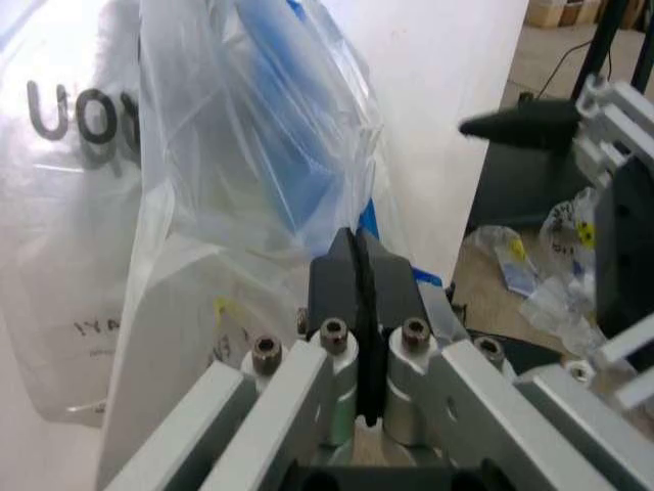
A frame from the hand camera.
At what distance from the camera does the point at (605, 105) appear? 18.6 centimetres.
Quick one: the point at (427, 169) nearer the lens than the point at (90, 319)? No.
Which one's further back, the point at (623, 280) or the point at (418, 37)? The point at (418, 37).
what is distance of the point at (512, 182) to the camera 112.1 centimetres.
